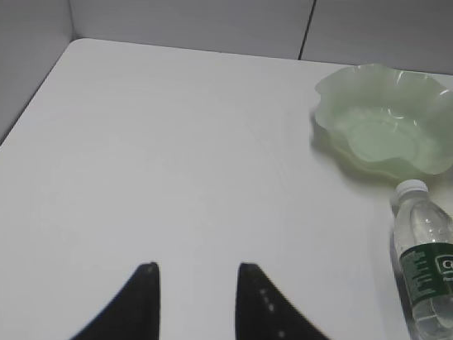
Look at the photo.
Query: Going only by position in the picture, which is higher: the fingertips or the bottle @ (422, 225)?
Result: the bottle @ (422, 225)
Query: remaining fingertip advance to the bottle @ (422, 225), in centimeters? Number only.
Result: 25.4
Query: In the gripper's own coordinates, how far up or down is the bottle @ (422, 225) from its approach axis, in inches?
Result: 4.0 down
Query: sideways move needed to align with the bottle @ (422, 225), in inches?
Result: 8.6 to the right
